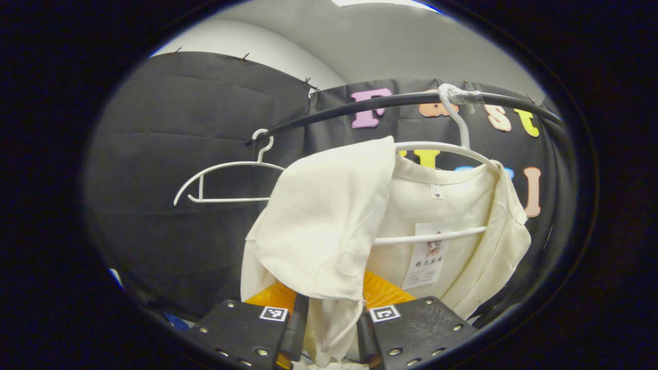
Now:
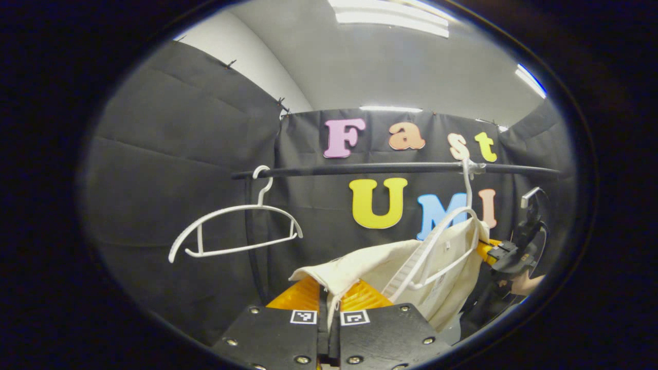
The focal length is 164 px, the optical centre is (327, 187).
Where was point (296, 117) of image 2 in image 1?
[324, 93]
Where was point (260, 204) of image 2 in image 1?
[259, 161]
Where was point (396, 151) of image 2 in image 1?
[427, 118]
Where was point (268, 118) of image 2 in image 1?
[296, 97]
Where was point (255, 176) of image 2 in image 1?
[254, 137]
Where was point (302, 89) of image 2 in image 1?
[336, 72]
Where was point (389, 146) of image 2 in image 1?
[419, 113]
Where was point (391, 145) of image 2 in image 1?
[421, 112]
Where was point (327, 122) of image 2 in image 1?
[353, 94]
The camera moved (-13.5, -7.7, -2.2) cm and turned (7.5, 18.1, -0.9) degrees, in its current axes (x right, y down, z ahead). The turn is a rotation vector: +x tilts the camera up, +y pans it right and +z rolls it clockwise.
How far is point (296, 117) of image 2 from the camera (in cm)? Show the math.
Match in image 1: (324, 93)
Lens distortion: too large to triangulate
Estimated depth ≈ 125.3 cm
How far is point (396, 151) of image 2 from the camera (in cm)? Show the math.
Match in image 1: (427, 118)
Lens distortion: too large to triangulate
Estimated depth ≈ 101.1 cm
